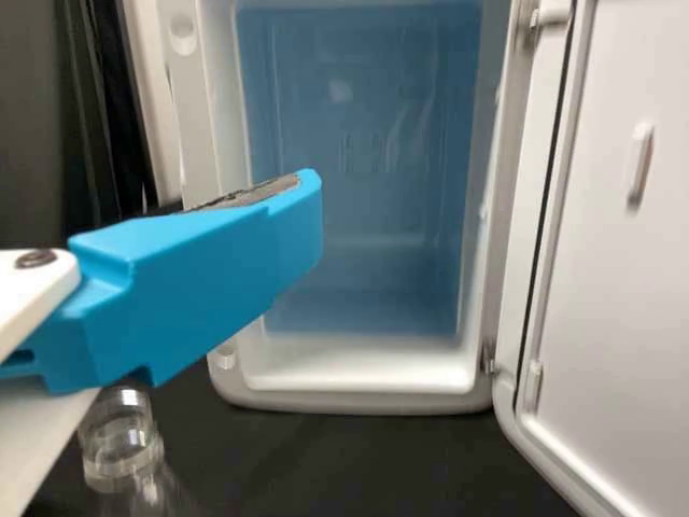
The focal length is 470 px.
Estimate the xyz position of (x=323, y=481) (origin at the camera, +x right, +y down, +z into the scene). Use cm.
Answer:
(-1.3, 17.2, 36.4)

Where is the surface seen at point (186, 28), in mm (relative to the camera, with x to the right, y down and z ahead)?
(-113, -170, 350)

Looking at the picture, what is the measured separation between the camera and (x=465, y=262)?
44.8cm

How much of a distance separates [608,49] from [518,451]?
0.980 feet

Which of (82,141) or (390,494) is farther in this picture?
(82,141)

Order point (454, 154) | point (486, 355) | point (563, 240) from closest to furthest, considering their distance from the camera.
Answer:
1. point (563, 240)
2. point (486, 355)
3. point (454, 154)

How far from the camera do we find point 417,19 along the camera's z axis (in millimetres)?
495

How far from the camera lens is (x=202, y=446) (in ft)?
1.317

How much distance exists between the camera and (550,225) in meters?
0.314

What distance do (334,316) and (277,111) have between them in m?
0.241

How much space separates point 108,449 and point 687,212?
318mm

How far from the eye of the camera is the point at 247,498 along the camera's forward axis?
0.353 meters

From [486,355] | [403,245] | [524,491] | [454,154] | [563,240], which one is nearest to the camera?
[563,240]

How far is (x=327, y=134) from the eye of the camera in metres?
0.541

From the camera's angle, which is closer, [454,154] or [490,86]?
[490,86]

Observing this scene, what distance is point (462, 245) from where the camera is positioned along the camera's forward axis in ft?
1.495

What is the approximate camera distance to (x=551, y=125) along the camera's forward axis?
0.302m

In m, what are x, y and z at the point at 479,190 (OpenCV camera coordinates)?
(0.116, -0.058, 0.393)

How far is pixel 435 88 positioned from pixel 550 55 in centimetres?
23.1

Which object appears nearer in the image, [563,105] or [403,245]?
[563,105]

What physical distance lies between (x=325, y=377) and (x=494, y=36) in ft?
1.036

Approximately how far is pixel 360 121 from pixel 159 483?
1.349 feet

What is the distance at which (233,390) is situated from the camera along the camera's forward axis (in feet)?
1.430
